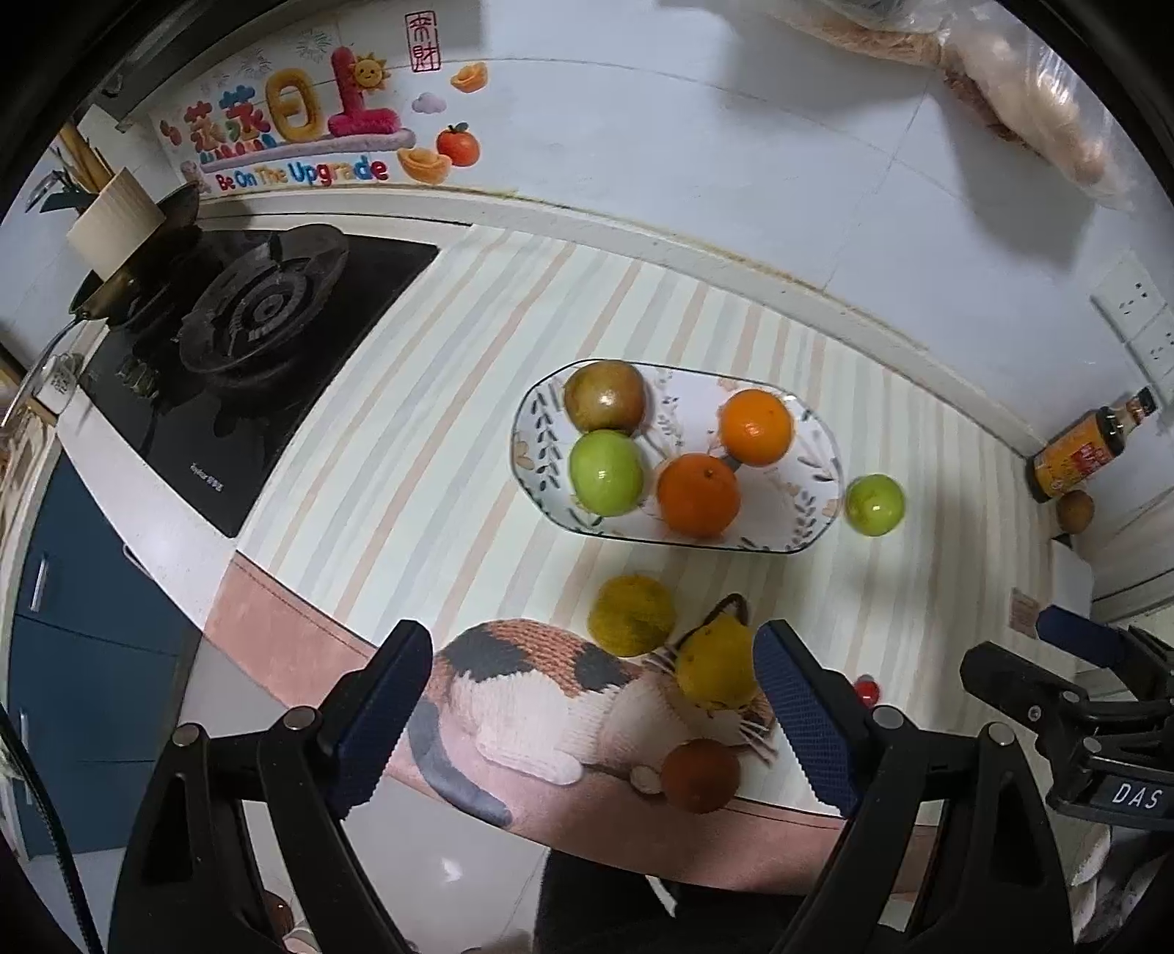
Query: Suppose two copies of the loose green apple at [874, 505] slid sideways at the same speed in opposite directions. Which way, right or left, is the one that exits the photo last going?
A: left
B: right
Result: A
Query: If you number the objects in this photo along a horizontal line so that the brown fruit at [604, 397] gets a larger number than the gas stove at [250, 323], do you start counting from the left or right?
A: left
B: right
Result: A
Query: After exchanging the two side halves of this picture, would the right half contain the gas stove at [250, 323]?
A: no
B: yes
Result: B
